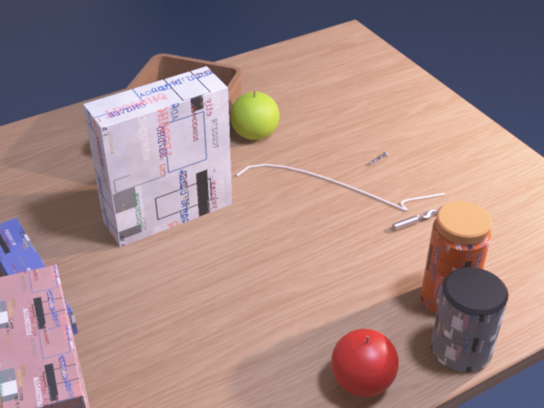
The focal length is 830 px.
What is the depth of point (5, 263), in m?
1.065
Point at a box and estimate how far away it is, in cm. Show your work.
Location: (161, 154)
Endpoints: (96, 177), (228, 136)
Size in pixels = √((228 − 96)² + (177 − 136)²) = 138 px
Physical size ≈ 18.6 cm
Distance = focal length × physical size / size in pixels = 830 × 18.6 / 138 = 111.9 cm
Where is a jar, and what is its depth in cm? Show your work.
Location: (455, 246)
Endpoints: (427, 253), (483, 263)
Size in pixels = √((483 − 427)² + (263 − 253)²) = 57 px
Physical size ≈ 6.7 cm
Distance = focal length × physical size / size in pixels = 830 × 6.7 / 57 = 97.6 cm
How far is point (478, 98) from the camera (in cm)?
291.7
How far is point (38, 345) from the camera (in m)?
0.725
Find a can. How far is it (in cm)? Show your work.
Location: (468, 319)
Endpoints: (455, 369), (481, 269)
Size in pixels = √((481 − 455)² + (369 − 269)²) = 103 px
Physical size ≈ 12.4 cm
Distance = focal length × physical size / size in pixels = 830 × 12.4 / 103 = 99.9 cm
